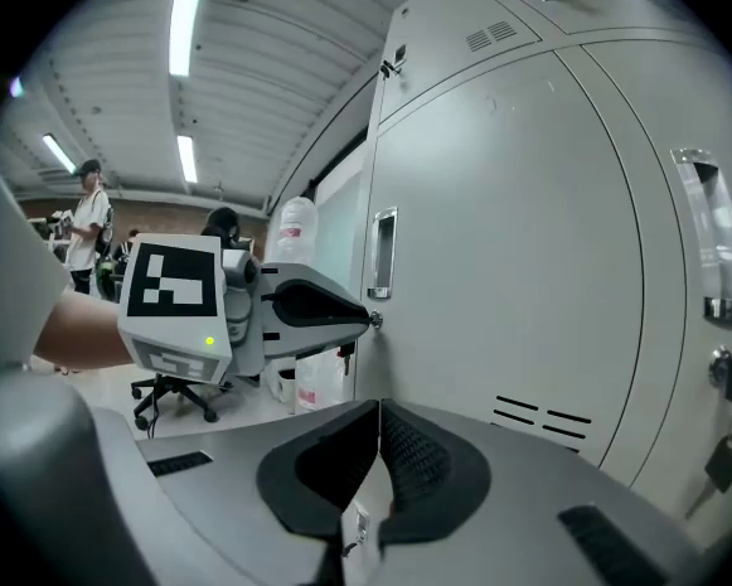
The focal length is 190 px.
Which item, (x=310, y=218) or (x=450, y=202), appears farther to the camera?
(x=310, y=218)

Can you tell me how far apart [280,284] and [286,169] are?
373.1 cm

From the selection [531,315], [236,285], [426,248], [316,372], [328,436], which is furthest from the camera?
[316,372]

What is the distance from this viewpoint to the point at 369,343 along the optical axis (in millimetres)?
247

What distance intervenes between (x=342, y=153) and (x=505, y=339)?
2.945m

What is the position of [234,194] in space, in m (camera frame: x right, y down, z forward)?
(-2.890, -2.175, 3.564)

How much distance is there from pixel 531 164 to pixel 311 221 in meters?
1.415

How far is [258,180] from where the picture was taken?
10.627ft

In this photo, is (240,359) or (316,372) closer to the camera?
(240,359)

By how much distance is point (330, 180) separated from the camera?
100.06 inches

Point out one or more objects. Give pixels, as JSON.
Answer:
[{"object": "small key", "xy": [374, 319]}]

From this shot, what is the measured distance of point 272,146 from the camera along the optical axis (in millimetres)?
2420

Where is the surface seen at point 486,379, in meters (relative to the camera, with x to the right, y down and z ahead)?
(0.095, 0.068, 0.125)

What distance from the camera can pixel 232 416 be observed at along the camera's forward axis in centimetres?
84.9

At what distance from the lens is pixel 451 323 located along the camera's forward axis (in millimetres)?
158

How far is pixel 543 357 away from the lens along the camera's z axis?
9.5 cm

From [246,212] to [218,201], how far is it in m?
0.675

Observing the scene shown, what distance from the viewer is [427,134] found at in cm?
19.8
